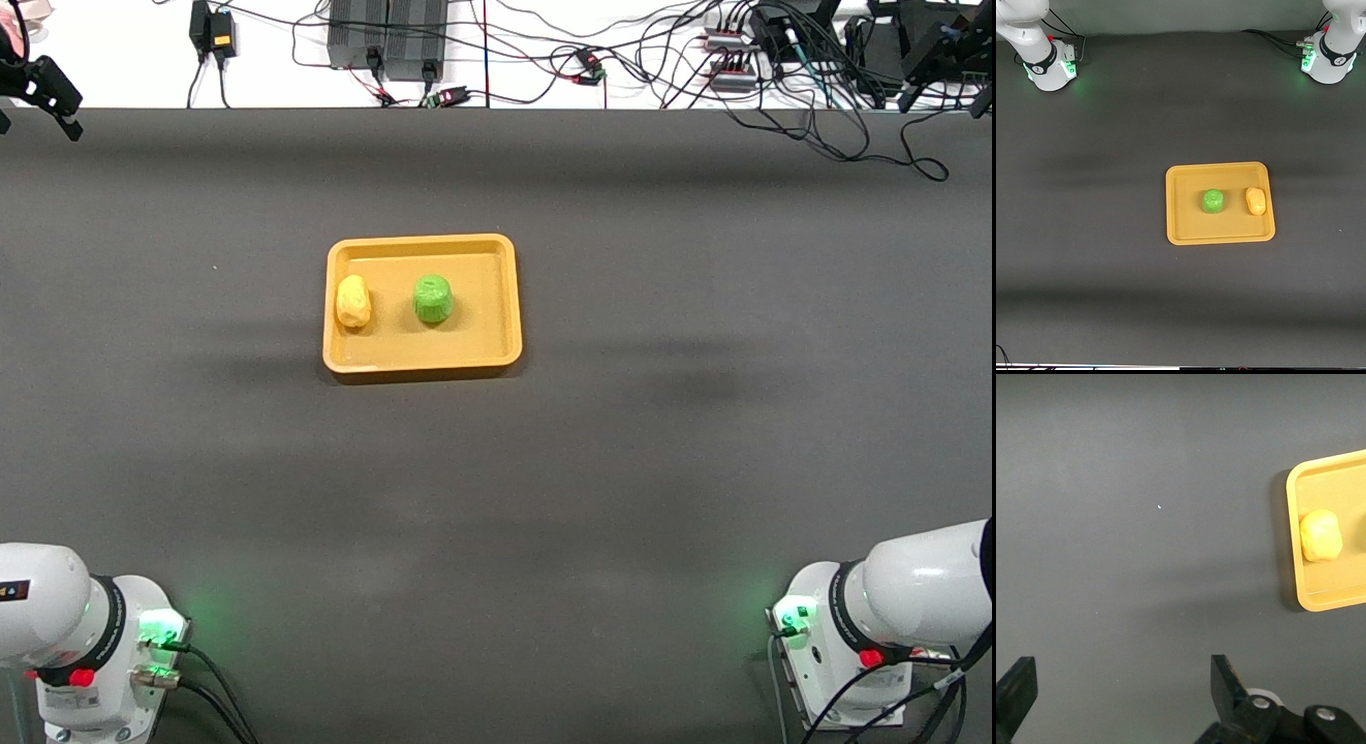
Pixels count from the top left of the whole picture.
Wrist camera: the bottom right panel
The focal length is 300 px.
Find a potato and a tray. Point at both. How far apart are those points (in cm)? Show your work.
Potato: at (1320, 535), depth ≈ 48.2 cm
Tray: at (1326, 601), depth ≈ 53.3 cm
Gap across the image ≈ 12.1 cm
Depth gap = 53.3 − 48.2 = 5.1 cm
Total distance = √(gap across the image² + depth gap²) = √(12.1² + 5.1²) = 13.1 cm
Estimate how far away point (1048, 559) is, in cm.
53.1
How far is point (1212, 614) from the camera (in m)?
0.553
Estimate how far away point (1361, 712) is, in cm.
59.4
